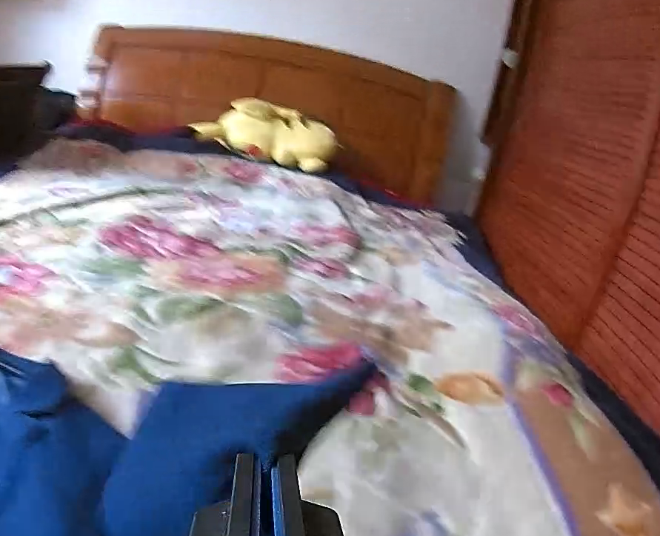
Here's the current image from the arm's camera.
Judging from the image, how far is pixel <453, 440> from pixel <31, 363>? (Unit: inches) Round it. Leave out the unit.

18

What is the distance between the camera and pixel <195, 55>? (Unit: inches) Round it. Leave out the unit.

62

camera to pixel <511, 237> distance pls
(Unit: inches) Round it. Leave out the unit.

49

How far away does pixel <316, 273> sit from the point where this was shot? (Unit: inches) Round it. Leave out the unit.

32

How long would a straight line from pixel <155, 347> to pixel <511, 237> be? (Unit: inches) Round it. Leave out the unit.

42

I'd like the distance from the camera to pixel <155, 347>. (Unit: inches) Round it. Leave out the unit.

19

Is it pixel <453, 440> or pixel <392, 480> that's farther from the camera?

pixel <453, 440>

